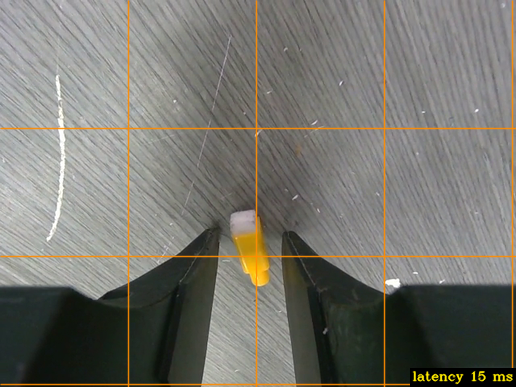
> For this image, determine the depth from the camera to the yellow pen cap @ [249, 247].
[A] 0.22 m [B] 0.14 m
[B] 0.14 m
